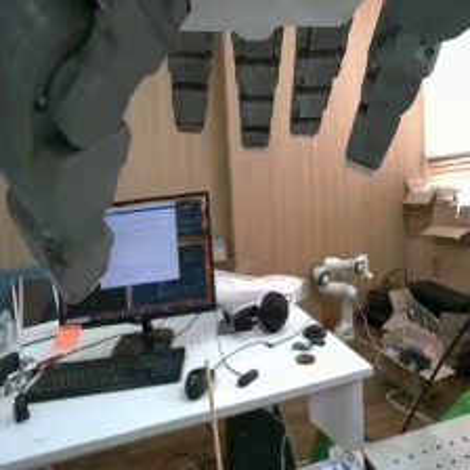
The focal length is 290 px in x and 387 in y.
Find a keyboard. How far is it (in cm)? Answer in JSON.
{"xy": [162, 366], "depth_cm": 85.3}
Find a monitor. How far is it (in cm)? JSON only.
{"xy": [160, 263], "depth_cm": 101.2}
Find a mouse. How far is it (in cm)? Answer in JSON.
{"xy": [196, 385], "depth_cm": 73.0}
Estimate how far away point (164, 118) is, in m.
2.661
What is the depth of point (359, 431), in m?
0.785
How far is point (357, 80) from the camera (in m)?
2.971
